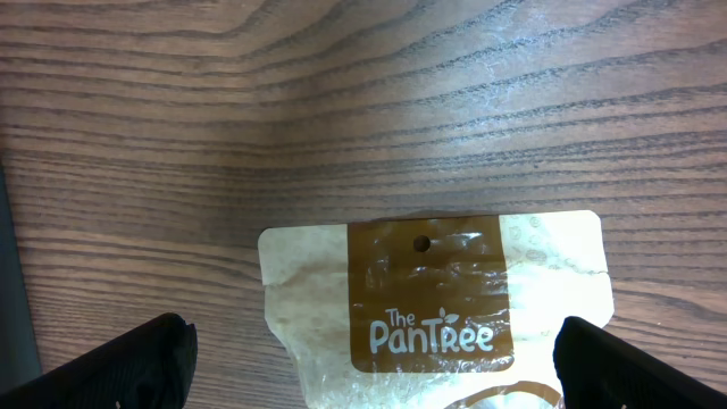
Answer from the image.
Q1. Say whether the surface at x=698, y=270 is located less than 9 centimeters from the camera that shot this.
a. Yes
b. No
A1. b.

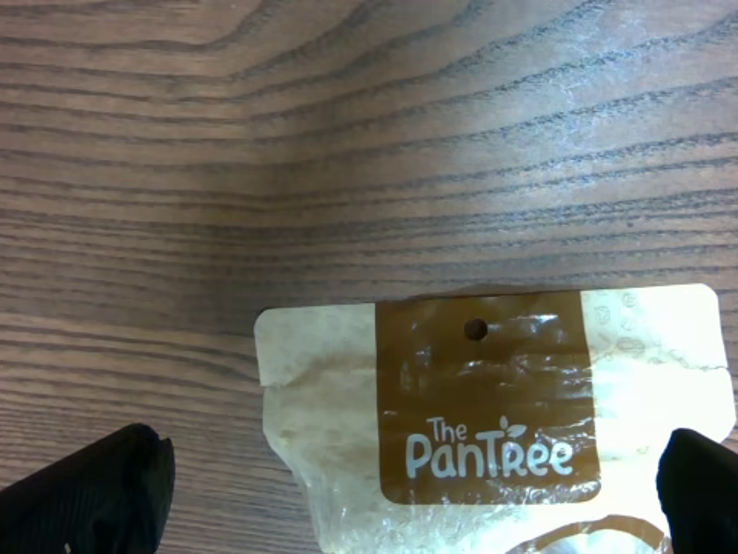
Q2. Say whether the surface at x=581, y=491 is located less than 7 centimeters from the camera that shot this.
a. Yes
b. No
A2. b.

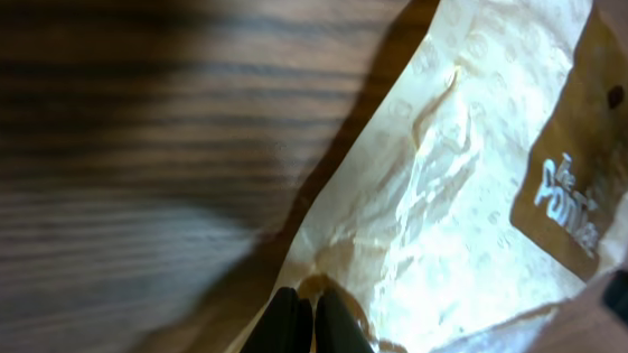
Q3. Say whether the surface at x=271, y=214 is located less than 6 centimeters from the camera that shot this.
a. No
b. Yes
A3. a.

